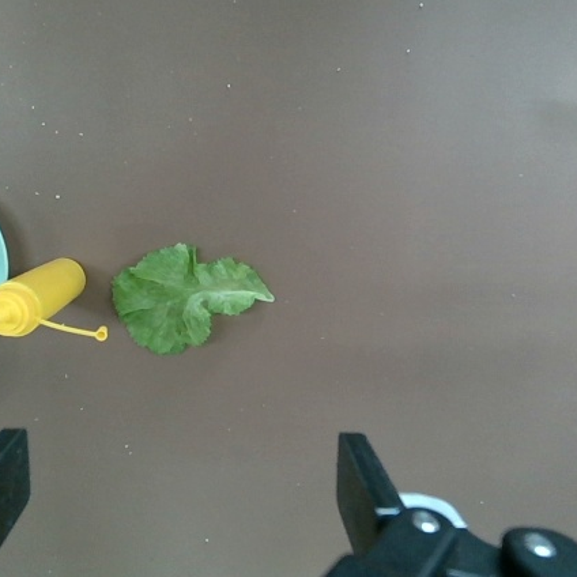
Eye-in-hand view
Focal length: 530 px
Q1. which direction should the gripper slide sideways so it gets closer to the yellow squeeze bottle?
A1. left

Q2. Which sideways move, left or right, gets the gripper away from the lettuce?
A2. right

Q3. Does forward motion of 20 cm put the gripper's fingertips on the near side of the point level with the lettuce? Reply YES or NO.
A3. YES.

